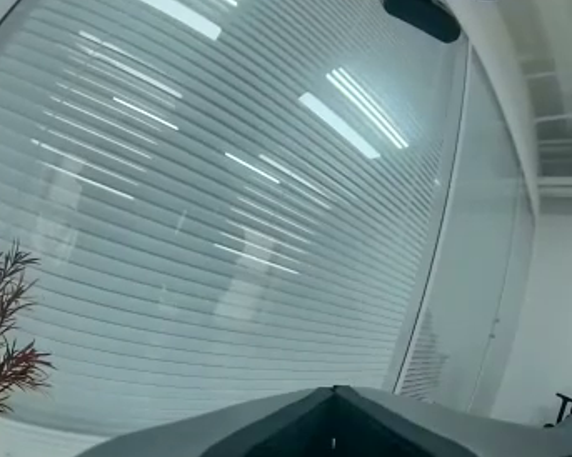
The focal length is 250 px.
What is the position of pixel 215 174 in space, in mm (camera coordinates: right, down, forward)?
(-108, -84, 391)

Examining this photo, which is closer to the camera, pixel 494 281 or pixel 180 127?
pixel 180 127

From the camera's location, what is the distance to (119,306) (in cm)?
32.0

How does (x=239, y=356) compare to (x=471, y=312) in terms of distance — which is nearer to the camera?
(x=239, y=356)

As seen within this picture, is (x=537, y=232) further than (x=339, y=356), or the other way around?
(x=537, y=232)

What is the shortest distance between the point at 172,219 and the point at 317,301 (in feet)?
0.997

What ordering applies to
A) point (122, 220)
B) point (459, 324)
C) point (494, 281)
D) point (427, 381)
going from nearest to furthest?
1. point (122, 220)
2. point (427, 381)
3. point (459, 324)
4. point (494, 281)

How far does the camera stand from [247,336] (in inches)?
16.29

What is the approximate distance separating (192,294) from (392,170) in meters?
0.521

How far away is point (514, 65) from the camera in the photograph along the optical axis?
1.307 m

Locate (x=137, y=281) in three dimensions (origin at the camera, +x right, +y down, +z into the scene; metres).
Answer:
(-0.210, 0.069, 0.335)

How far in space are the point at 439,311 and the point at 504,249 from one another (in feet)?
2.717

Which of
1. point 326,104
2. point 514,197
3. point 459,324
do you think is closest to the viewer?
point 326,104

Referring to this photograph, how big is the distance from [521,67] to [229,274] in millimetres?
2827

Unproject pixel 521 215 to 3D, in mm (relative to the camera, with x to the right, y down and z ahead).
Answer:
(1623, -136, 1301)

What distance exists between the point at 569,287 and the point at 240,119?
267.7 cm

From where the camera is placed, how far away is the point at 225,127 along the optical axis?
0.397m

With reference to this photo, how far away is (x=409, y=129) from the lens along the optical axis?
0.622 meters

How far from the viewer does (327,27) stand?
0.487 m

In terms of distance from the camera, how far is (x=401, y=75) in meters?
0.609

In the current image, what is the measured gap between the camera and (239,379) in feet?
1.319

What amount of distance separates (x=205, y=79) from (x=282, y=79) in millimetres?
141

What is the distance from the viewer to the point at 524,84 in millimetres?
1477
